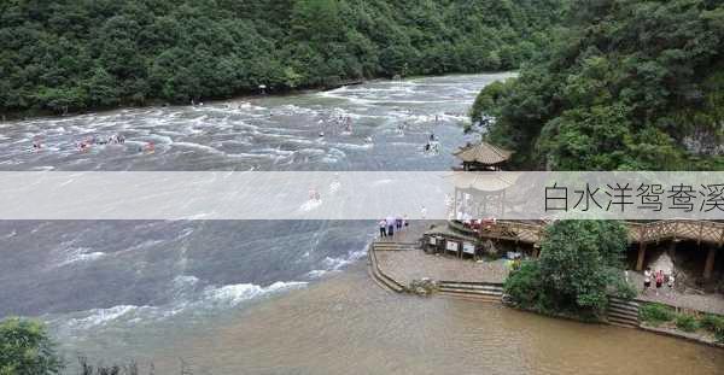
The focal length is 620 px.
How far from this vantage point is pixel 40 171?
44.9 m

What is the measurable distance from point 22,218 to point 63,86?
40.5 m

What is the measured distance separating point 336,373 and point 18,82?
2581 inches

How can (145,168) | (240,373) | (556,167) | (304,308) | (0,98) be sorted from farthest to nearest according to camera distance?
(0,98)
(145,168)
(556,167)
(304,308)
(240,373)

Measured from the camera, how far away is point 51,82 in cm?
7094

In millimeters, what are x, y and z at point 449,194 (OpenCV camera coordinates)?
(5047, 418, 35531)

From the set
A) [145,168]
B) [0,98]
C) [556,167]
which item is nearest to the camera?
[556,167]

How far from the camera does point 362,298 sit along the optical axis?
958 inches

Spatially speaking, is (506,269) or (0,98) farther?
(0,98)

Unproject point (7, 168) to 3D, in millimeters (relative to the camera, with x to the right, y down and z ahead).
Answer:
(-26577, -1449, 46219)

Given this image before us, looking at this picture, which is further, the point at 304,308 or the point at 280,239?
the point at 280,239

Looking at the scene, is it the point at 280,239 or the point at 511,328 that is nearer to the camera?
the point at 511,328

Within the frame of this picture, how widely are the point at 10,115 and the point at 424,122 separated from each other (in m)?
46.5

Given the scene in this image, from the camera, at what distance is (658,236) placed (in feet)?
77.6

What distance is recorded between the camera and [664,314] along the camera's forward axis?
21078 mm

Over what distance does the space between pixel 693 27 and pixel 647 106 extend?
14.0 ft

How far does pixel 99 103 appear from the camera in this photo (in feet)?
236

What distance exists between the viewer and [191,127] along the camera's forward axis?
6022 centimetres

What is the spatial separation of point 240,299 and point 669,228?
16911mm

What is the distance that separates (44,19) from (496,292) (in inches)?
2889

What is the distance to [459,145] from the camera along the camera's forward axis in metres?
50.3

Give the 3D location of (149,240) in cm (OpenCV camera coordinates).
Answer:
(-1095, 273, 3167)

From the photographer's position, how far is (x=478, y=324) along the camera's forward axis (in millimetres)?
21812
